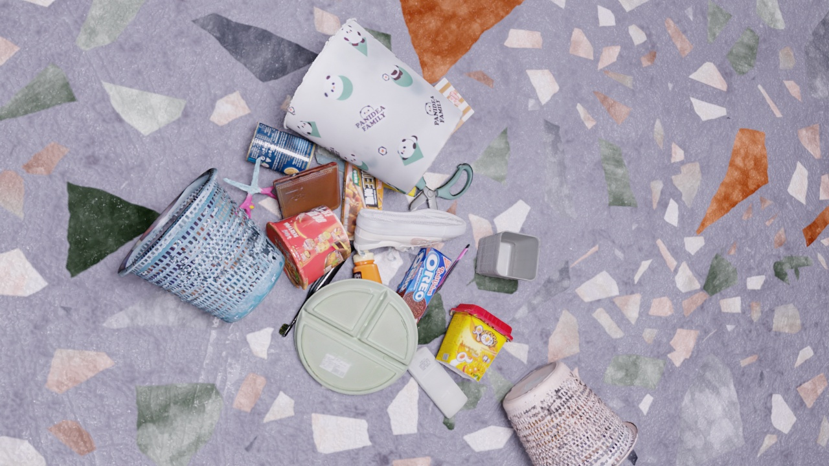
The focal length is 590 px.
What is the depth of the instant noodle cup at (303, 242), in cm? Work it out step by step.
Endpoints: (273, 222), (306, 289)
Physical size ≈ 13.5 cm
Apparent size = √((306 - 273)² + (289 - 222)²) = 75 px
Depth = focal length · physical size / apparent size = 590 · 13.5 / 75 = 106.2 cm
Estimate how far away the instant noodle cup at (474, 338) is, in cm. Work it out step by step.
Endpoints: (489, 312), (451, 369)
Physical size ≈ 13.5 cm
Apparent size = √((489 - 451)² + (369 - 312)²) = 69 px
Depth = focal length · physical size / apparent size = 590 · 13.5 / 69 = 115.4 cm
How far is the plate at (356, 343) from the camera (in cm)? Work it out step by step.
Endpoints: (293, 337), (418, 337)
Physical size ≈ 22.9 cm
Apparent size = 418 - 293 = 125 px
Depth = focal length · physical size / apparent size = 590 · 22.9 / 125 = 108.1 cm
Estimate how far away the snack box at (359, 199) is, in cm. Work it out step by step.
Endpoints: (357, 166), (351, 240)
Physical size ≈ 14.3 cm
Apparent size = √((357 - 351)² + (240 - 166)²) = 74 px
Depth = focal length · physical size / apparent size = 590 · 14.3 / 74 = 114.0 cm
